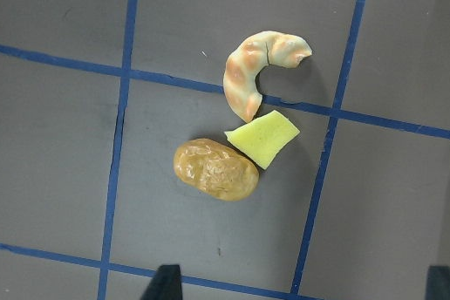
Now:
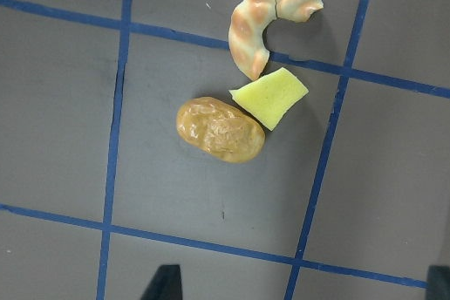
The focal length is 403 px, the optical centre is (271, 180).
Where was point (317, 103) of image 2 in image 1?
[308, 142]
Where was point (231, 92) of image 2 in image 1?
[226, 133]
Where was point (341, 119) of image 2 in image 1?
[332, 158]
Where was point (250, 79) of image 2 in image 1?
[244, 121]
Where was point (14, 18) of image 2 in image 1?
[20, 67]
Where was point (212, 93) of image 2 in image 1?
[208, 135]
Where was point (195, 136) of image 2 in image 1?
[192, 176]
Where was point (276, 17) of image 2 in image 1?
[267, 64]
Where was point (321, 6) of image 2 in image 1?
[310, 53]
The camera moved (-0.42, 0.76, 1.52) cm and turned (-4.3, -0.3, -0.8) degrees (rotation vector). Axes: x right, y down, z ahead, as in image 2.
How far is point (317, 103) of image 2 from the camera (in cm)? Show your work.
In image 1: (308, 142)
Lens distortion: small
Without the rotation = (308, 142) rotated by (4.3, 0.3, 0.8) degrees = (311, 112)
Disparity in y = 112 - 103 = 9 px, too small to triangulate
Estimated depth ~ 44.4 cm
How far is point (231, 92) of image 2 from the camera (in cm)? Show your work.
In image 1: (226, 133)
Lens distortion: small
Without the rotation = (226, 133) rotated by (4.3, 0.3, 0.8) degrees = (229, 101)
Disparity in y = 101 - 92 = 9 px, too small to triangulate
Estimated depth ~ 43.0 cm
